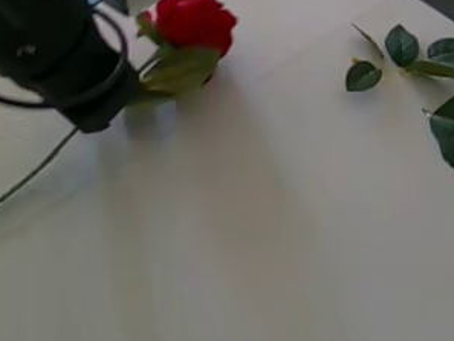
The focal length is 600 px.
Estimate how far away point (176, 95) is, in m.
0.534
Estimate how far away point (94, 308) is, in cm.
43.5
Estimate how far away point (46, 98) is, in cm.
43.0
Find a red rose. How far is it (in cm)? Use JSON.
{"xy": [193, 16], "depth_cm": 50.6}
